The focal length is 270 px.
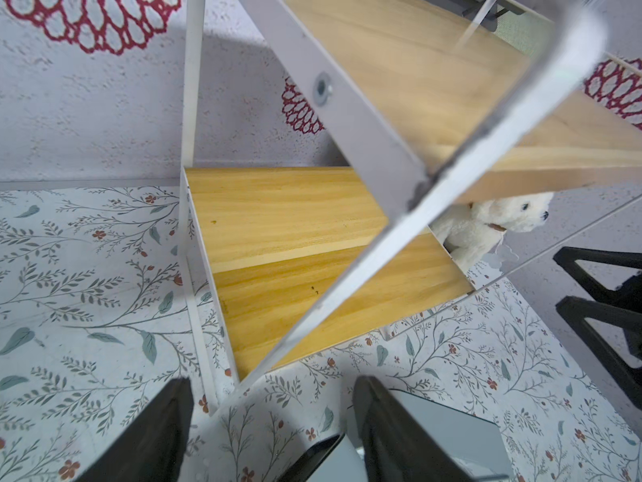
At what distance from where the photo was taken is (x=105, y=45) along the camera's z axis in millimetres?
292

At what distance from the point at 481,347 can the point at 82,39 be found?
0.741 metres

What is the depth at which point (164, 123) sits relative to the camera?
39.6cm

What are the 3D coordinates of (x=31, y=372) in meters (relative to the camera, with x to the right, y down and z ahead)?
(-0.291, 0.125, 0.230)

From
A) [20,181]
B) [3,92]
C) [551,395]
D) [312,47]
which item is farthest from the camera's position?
[551,395]

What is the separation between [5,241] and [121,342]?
0.192 m

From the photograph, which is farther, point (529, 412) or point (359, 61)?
point (529, 412)

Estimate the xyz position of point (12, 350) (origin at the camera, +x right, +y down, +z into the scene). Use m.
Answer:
(-0.316, 0.106, 0.230)

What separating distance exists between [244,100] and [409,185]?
46.0 centimetres

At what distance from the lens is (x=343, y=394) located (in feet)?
1.210

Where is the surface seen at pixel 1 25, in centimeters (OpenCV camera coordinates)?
(-33.5, -21.4, 23.1)

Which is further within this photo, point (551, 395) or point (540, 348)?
point (540, 348)

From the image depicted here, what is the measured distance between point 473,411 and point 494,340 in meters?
0.162

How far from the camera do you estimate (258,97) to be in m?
0.444

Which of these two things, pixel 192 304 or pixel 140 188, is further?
pixel 140 188

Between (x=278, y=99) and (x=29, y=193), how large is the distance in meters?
0.399

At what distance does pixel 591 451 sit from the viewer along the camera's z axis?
0.514m

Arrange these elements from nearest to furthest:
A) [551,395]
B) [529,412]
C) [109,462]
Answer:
[109,462], [529,412], [551,395]

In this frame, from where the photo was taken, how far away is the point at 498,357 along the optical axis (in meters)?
0.544

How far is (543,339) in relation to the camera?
0.634m

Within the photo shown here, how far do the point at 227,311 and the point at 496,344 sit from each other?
1.814ft

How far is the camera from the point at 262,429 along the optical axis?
0.302 m

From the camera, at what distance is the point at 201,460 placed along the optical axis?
0.854ft
